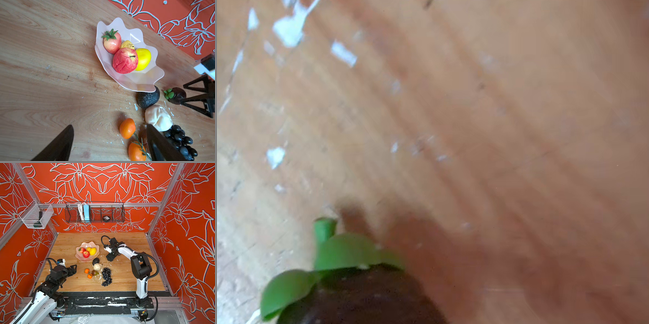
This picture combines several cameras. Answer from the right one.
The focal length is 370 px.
<question>What's the camera's distance to pixel 537,111?
1: 0.254 m
2: 0.088 m
3: 0.149 m</question>
<answer>3</answer>
<question>What's the camera's distance to pixel 566,320?
1: 0.153 m
2: 0.326 m</question>
<answer>1</answer>
<question>What's the camera's distance to pixel 287,58?
1: 0.135 m
2: 0.081 m</question>
<answer>1</answer>
<question>What's the camera's distance to pixel 337,61?
1: 0.071 m
2: 0.266 m
3: 0.138 m</question>
<answer>3</answer>
<question>What's the camera's distance to pixel 578,257?
1: 0.153 m
2: 0.087 m</question>
<answer>1</answer>
